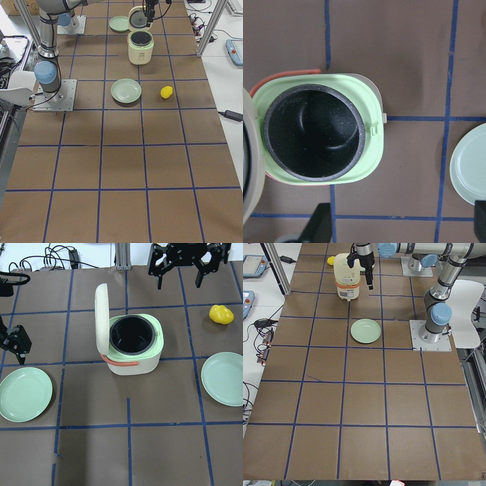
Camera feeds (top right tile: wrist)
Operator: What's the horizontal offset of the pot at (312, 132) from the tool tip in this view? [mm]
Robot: Probably 144 millimetres to the left.
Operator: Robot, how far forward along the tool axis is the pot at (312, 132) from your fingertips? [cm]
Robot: 27 centimetres ahead.
